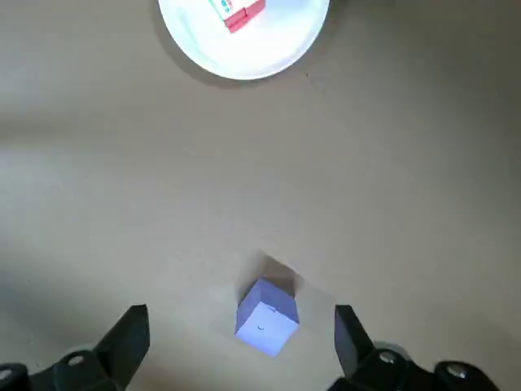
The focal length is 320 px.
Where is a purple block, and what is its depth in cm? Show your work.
Location: (269, 321)
Edge pixels: (250, 344), (284, 292)
Apparent size = sqrt((284 - 250)**2 + (344 - 292)**2) = 62 px
True size ~ 7.9 cm
Depth = focal length * true size / apparent size = 320 * 7.9 / 62 = 40.8 cm
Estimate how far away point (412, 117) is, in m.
0.380
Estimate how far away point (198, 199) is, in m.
0.408
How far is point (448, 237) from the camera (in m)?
0.417
